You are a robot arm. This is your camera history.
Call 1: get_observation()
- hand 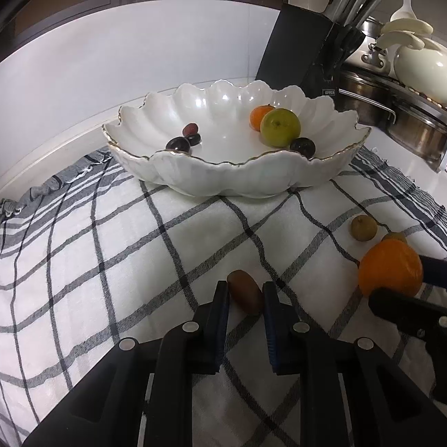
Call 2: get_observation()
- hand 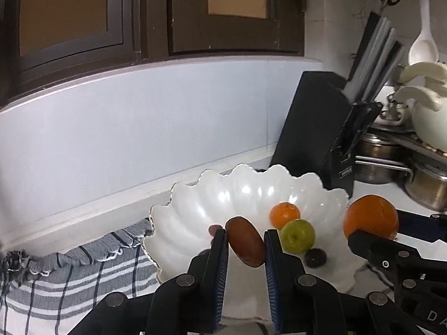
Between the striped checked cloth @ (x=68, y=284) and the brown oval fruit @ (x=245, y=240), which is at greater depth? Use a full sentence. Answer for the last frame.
Of the pair the striped checked cloth @ (x=68, y=284) and the brown oval fruit @ (x=245, y=240), the one farther out is the striped checked cloth.
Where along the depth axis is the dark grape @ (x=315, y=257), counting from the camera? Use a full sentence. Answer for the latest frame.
The photo places the dark grape @ (x=315, y=257) at a depth of 27.8 cm.
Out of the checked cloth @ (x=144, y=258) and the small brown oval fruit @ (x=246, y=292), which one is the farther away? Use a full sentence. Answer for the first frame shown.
Between the checked cloth @ (x=144, y=258) and the small brown oval fruit @ (x=246, y=292), the greater distance from the camera belongs to the checked cloth.
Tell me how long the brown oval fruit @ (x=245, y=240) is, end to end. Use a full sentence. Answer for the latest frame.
The estimated length of the brown oval fruit @ (x=245, y=240) is 3.0 cm.
